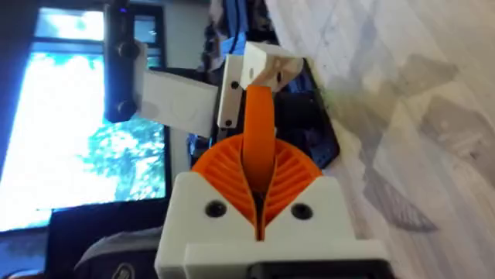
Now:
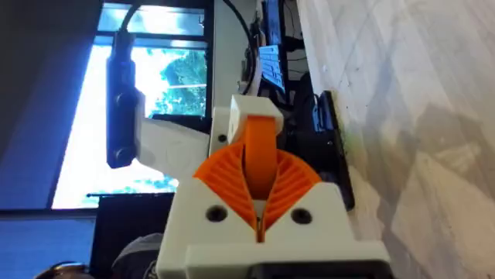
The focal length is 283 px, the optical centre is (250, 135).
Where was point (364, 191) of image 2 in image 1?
[349, 134]
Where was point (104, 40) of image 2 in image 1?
[42, 47]
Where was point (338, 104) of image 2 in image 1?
[315, 67]
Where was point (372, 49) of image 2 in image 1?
[347, 6]
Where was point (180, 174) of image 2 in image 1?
[184, 115]
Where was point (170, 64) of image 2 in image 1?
hidden
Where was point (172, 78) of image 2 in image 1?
hidden
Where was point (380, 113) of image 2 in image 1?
[360, 59]
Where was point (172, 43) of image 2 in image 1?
hidden
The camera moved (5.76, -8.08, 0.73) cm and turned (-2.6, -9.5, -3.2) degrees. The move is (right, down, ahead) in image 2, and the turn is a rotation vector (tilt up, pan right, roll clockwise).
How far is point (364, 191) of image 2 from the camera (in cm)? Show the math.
Same point in image 1: (349, 134)
Lens distortion: small
With the camera's turn undone = (349, 134) rotated by (2.6, 9.5, 3.2) degrees = (406, 128)
Parallax in y = 128 - 191 = -63 px
Pixels from centre = 128 - 135 = -7 px
Depth = (focal length * move down - pixels from centre * move ahead) / parallax = (283 * (-8.08) - (-7) * 0.73) / (-63) = (-2286.64 - (-5.11)) / (-63) = -2281.53 / (-63) = 36.2 cm
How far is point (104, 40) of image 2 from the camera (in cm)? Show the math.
Same point in image 1: (42, 47)
Lens distortion: small
With the camera's turn undone = (42, 47) rotated by (2.6, 9.5, 3.2) degrees = (109, 33)
Parallax in y = 33 - 40 = -7 px, too small to triangulate
Estimated depth ~ 293.7 cm
